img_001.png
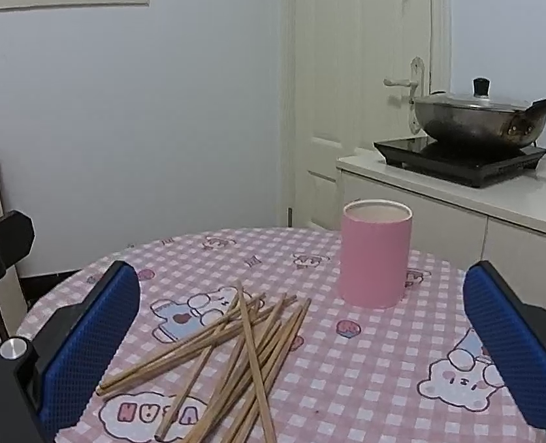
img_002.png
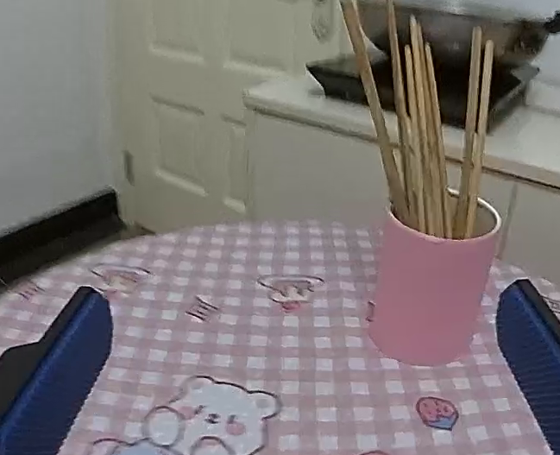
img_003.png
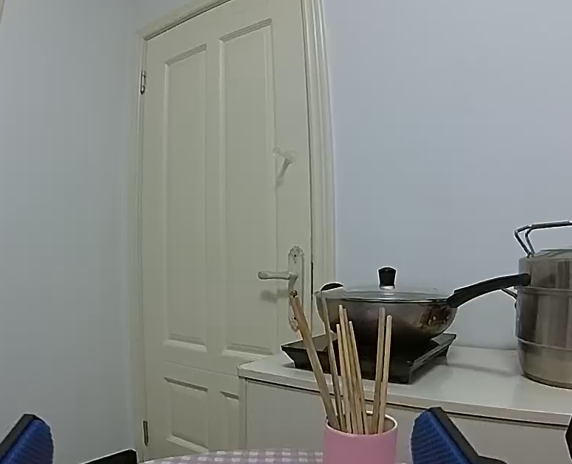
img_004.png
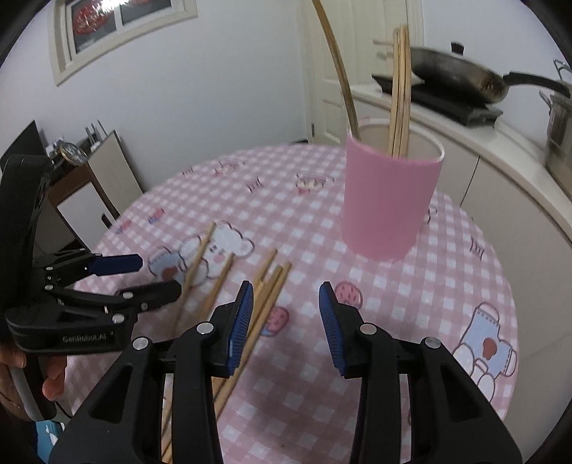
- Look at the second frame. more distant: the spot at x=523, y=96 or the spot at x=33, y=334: The spot at x=523, y=96
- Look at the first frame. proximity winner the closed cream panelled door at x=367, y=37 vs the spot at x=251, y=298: The spot at x=251, y=298
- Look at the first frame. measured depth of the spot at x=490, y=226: 57.8cm
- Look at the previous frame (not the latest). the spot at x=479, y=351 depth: 100.8cm
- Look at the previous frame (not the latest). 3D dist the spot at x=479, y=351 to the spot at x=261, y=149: 90.8cm
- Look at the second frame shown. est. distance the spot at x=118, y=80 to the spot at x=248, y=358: 152.6cm
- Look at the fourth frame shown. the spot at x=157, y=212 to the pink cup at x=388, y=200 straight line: 29.7cm
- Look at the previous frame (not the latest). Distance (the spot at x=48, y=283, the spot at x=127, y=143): 70.3cm
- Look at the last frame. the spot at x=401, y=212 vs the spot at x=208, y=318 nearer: The spot at x=401, y=212
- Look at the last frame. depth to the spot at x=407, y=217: 15.2cm
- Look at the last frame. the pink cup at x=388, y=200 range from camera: 14.4cm
